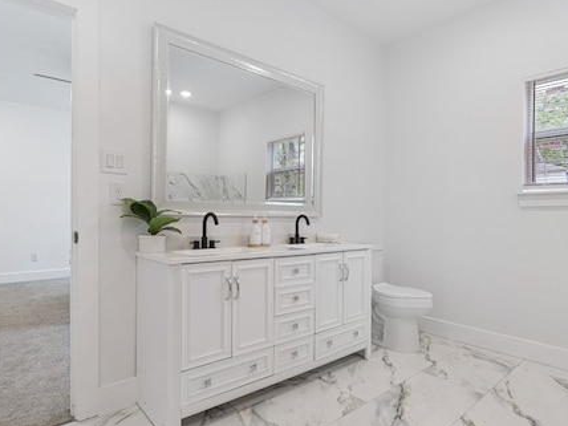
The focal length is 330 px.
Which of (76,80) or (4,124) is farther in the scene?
(4,124)

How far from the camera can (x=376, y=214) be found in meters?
3.29

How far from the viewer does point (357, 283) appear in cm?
237

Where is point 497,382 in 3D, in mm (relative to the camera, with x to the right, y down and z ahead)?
(1340, 1070, 2064)

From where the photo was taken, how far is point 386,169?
3.38 m

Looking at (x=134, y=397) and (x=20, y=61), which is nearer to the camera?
(x=134, y=397)

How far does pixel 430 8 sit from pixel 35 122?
5.60m

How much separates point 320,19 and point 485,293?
8.64 feet

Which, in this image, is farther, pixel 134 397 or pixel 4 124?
pixel 4 124

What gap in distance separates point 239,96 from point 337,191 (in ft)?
3.81

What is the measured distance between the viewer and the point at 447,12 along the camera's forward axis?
288 centimetres

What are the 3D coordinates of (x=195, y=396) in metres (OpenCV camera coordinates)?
(-0.42, 0.87, 1.55)

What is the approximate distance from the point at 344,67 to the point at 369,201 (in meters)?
1.23

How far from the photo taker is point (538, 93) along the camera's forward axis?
8.33 feet

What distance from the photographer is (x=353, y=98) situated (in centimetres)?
310

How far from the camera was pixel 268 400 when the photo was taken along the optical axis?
1.83 metres

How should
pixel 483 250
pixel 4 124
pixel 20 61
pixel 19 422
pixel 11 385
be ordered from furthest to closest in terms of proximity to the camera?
pixel 4 124 > pixel 20 61 > pixel 483 250 > pixel 11 385 > pixel 19 422

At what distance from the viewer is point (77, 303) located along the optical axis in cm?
165

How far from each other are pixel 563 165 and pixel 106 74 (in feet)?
9.88

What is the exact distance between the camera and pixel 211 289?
1.61 metres

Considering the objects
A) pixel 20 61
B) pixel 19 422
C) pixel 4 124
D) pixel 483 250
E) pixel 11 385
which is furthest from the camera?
pixel 4 124

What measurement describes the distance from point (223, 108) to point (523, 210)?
7.62 feet

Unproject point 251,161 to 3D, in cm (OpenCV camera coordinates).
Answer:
(-23, -36, 239)
